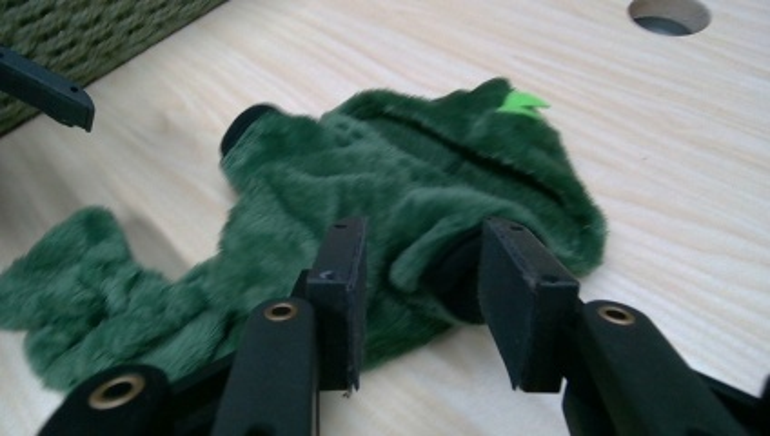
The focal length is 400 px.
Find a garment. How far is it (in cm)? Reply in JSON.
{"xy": [409, 171], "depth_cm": 17.8}
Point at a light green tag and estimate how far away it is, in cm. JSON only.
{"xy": [522, 102], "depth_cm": 19.6}
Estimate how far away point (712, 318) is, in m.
0.17
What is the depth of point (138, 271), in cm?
18.1
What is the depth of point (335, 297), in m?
0.07
